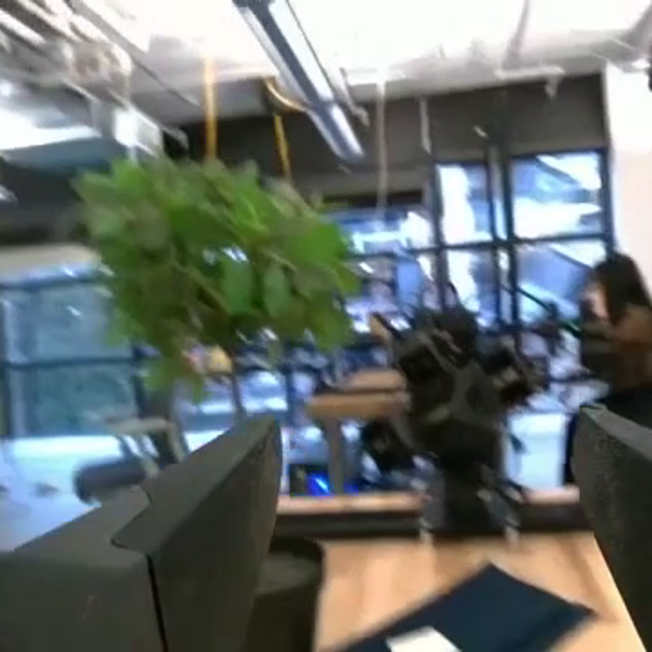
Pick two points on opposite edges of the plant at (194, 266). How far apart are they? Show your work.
Real size ~ 16.9 cm
Edges: (114, 293), (330, 222)
Apparent size = sqrt((330 - 114)**2 + (293 - 222)**2) = 227 px
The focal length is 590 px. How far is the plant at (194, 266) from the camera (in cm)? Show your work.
Distance from the camera = focal length * real size / apparent size = 590 * 16.9 / 227 = 43.9 cm
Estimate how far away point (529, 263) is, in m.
4.78
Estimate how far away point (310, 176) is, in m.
4.96
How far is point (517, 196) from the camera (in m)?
4.81
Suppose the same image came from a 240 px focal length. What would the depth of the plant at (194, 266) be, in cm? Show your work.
Distance from the camera = focal length * real size / apparent size = 240 * 16.9 / 227 = 17.9 cm
